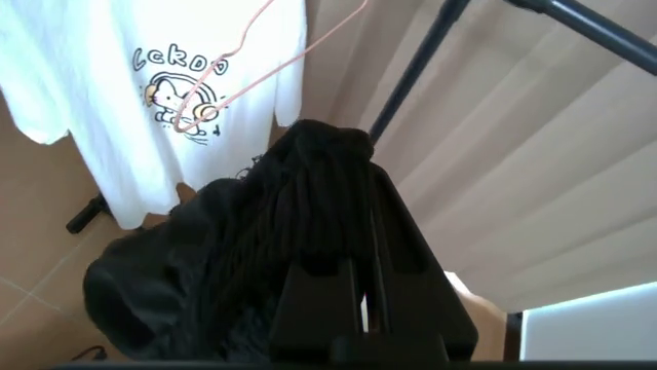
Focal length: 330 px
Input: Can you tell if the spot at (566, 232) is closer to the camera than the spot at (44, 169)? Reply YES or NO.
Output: YES
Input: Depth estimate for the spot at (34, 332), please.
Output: 100.5 cm
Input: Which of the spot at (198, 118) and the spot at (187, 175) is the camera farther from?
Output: the spot at (187, 175)
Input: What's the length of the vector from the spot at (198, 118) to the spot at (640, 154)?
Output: 98.8 cm
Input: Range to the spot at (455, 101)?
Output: 85.3 cm
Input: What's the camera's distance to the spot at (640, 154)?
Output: 75.1 cm
